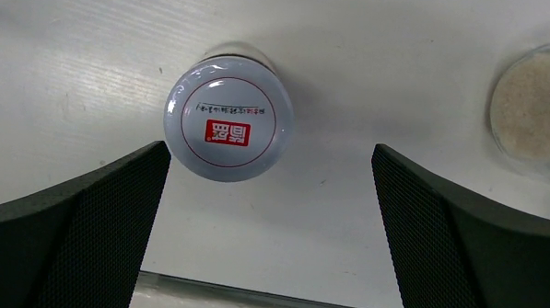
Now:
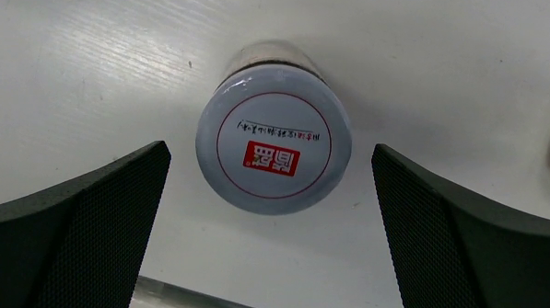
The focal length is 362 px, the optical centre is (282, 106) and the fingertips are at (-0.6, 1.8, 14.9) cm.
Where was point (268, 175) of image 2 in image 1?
[227, 147]
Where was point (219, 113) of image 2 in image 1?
[180, 99]
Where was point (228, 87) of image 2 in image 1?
[186, 77]
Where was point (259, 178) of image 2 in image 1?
[219, 151]
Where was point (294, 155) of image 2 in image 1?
[246, 128]
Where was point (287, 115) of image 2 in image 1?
[236, 95]
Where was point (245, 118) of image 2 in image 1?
[202, 100]
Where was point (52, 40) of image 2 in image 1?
[36, 61]
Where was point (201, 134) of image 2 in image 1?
[167, 118]
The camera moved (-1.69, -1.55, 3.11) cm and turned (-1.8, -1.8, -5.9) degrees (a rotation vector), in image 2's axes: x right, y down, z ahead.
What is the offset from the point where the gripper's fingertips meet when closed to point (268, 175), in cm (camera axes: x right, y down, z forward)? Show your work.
In image 1: (227, 147)
Lens distortion: small
Without the rotation = (227, 147) rotated by (1.8, 1.8, 5.9) degrees = (235, 130)
Parallax in y = 130 − 175 = -45 px
Pixels from centre = 130 − 106 = 24 px
Depth = (focal length × move down − pixels from centre × move ahead) ÷ parallax = (362 × (-1.55) − 24 × 3.11) ÷ (-45) = (-561.1 − 74.64) ÷ (-45) = -635.74 ÷ (-45) = 14.1 cm
Right of the camera = (x − centre x) × depth ÷ focal length = (268 − 282) × 14.1 ÷ 362 = -0.5 cm
Down from the camera = (y − centre y) × depth ÷ focal length = (175 − 106) × 14.1 ÷ 362 = 2.7 cm
Offset = (right, down, depth) − fingertips = (-0.5, 2.7, 14.1) − (-0.6, 1.8, 14.9) = (0.1, 0.9, -0.8) cm
If I closed now, would that point be between the fingertips? yes
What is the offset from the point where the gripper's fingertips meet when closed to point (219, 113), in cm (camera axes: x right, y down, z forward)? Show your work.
In image 1: (180, 99)
Lens distortion: small
Without the rotation = (180, 99) rotated by (1.8, 1.8, 5.9) degrees = (194, 78)
Parallax in y = 78 − 113 = -35 px
Pixels from centre = 78 − 106 = -28 px
Depth = (focal length × move down − pixels from centre × move ahead) ÷ parallax = (362 × (-1.55) − (-28) × 3.11) ÷ (-35) = (-561.1 − (-87.08)) ÷ (-35) = -474.02 ÷ (-35) = 13.5 cm
Right of the camera = (x − centre x) × depth ÷ focal length = (219 − 282) × 13.5 ÷ 362 = -2.3 cm
Down from the camera = (y − centre y) × depth ÷ focal length = (113 − 106) × 13.5 ÷ 362 = 0.3 cm
Offset = (right, down, depth) − fingertips = (-2.3, 0.3, 13.5) − (-0.6, 1.8, 14.9) = (-1.7, -1.5, -1.4) cm
If I closed now, would that point be between the fingertips? no
